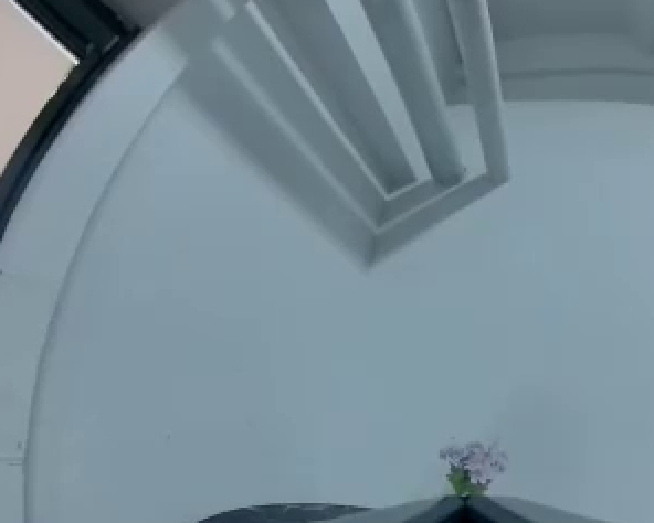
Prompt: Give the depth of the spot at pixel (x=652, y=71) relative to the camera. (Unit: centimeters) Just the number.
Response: 128

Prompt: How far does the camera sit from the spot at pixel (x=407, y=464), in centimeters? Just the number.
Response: 95

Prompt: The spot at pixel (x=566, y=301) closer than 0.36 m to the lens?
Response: No

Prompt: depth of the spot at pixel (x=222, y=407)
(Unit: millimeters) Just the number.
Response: 832

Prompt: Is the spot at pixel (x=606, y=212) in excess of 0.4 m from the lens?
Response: Yes

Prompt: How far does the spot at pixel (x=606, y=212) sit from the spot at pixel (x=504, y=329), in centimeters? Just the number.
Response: 61

